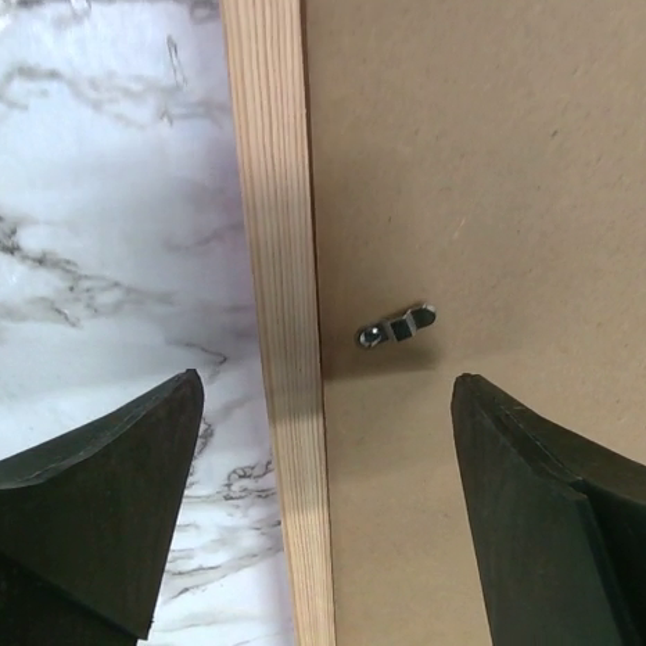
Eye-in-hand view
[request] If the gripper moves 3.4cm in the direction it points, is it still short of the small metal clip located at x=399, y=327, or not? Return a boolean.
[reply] False
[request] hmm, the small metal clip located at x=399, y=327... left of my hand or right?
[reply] right
